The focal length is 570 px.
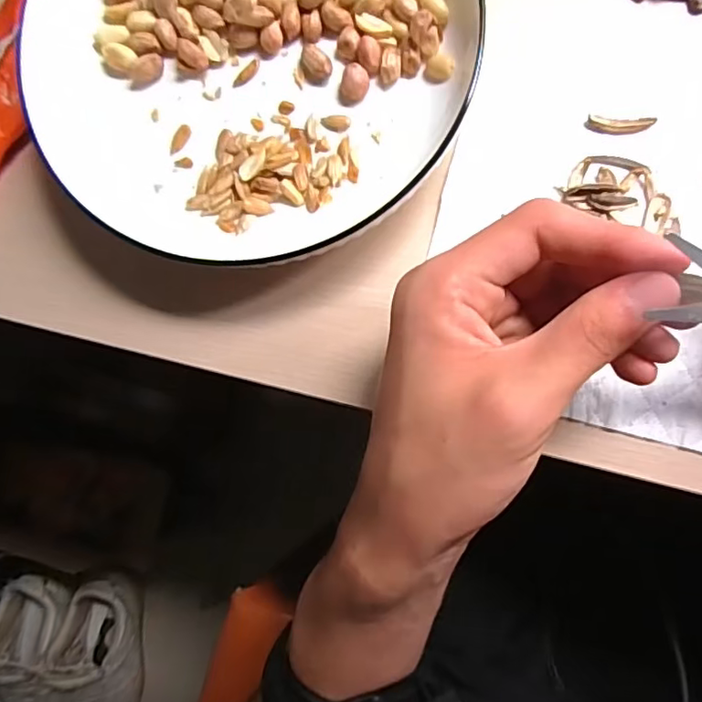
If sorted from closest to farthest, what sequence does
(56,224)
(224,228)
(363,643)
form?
(363,643)
(224,228)
(56,224)

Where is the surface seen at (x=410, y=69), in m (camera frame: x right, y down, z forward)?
(0.026, -0.118, 0.231)

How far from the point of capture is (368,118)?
0.237m

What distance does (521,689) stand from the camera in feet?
1.242

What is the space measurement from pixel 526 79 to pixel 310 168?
10.1cm

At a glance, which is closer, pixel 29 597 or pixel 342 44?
pixel 342 44

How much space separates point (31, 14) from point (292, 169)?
0.122 metres

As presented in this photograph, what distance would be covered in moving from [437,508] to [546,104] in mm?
174

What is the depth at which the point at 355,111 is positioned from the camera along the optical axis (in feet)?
0.782

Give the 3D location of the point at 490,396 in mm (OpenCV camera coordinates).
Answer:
(41, 13, 160)

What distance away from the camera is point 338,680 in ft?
0.762

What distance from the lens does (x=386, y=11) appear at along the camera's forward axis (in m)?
0.231

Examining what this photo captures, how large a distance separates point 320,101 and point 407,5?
5.3cm

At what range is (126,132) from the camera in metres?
0.259

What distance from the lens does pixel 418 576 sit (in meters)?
0.192

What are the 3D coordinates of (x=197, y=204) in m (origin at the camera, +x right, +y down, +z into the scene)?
(-0.062, -0.062, 0.247)

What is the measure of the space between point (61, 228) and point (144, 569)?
2.369ft

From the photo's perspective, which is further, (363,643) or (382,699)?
(382,699)

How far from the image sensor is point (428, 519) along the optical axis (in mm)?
173

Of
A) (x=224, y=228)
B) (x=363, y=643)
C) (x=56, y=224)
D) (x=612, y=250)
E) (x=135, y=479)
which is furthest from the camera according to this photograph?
(x=135, y=479)

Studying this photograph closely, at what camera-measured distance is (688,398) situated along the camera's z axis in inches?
8.25

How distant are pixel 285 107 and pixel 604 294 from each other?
15.8 centimetres

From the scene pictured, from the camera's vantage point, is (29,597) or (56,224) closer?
(56,224)
